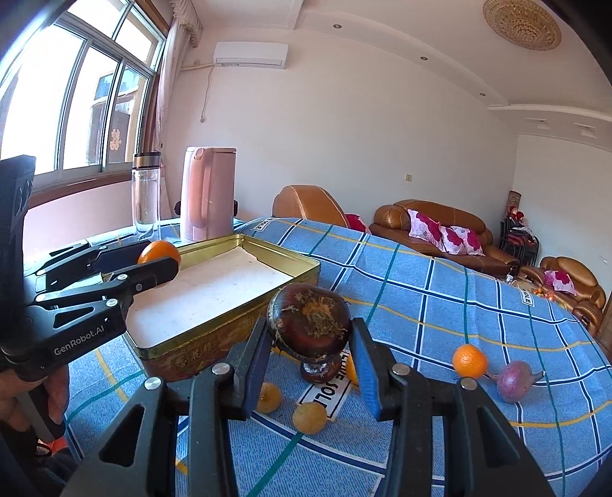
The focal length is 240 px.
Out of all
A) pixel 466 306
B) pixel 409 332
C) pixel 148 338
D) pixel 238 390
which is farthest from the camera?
pixel 466 306

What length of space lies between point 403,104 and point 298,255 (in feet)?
9.746

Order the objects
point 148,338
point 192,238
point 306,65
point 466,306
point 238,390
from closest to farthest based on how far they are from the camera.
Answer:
1. point 238,390
2. point 148,338
3. point 466,306
4. point 192,238
5. point 306,65

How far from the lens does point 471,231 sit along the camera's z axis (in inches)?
99.29

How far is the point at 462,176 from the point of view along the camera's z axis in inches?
107.54

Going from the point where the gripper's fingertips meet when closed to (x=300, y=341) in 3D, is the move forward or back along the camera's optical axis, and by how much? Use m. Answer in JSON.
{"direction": "back", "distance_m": 0.032}

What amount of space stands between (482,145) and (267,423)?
4.188 metres

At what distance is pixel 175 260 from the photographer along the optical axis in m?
0.158

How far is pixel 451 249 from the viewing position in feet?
7.163

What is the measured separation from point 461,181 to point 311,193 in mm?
2642

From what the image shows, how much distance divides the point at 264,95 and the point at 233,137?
0.582 m

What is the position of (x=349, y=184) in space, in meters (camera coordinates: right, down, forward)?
(0.462, -0.903, 2.578)

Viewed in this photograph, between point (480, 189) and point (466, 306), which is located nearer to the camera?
point (466, 306)

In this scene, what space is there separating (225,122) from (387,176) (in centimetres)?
197.4

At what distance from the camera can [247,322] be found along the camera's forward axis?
0.240 m

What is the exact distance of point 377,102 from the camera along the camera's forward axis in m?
2.220

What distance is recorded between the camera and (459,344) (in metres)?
0.267

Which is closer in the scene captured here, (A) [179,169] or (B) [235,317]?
(B) [235,317]

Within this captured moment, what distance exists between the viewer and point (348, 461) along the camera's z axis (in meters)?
0.127

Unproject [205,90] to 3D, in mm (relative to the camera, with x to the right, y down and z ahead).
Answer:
(-1116, -1869, 1845)

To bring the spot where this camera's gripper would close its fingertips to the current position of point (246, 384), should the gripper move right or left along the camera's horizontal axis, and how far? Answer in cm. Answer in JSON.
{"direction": "left", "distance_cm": 2.2}

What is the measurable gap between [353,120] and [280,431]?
281.2 cm

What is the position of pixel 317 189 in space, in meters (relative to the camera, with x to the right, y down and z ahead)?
(0.060, -0.500, 1.549)

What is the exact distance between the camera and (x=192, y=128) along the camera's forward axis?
2003 mm

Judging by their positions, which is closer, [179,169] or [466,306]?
[466,306]

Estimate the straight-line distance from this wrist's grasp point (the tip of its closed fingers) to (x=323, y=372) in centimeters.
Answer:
8.9

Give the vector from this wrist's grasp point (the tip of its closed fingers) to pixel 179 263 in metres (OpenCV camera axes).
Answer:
(-0.101, -0.037, 0.033)
